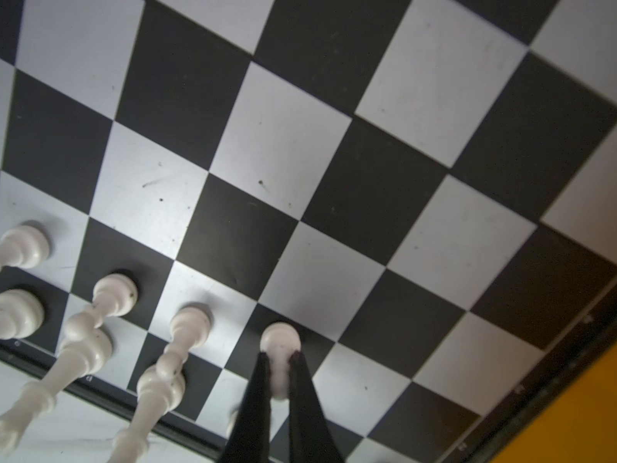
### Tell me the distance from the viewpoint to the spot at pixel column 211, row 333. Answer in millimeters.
105mm

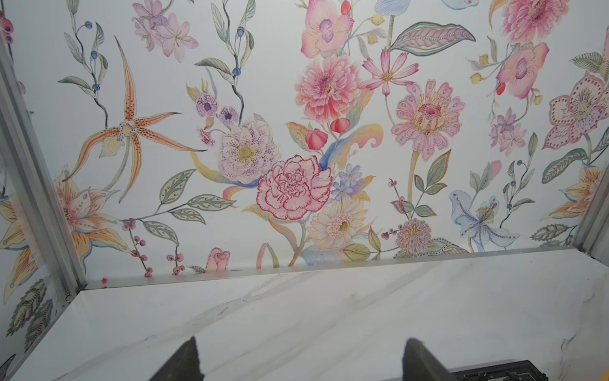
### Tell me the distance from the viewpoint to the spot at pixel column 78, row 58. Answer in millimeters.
426mm

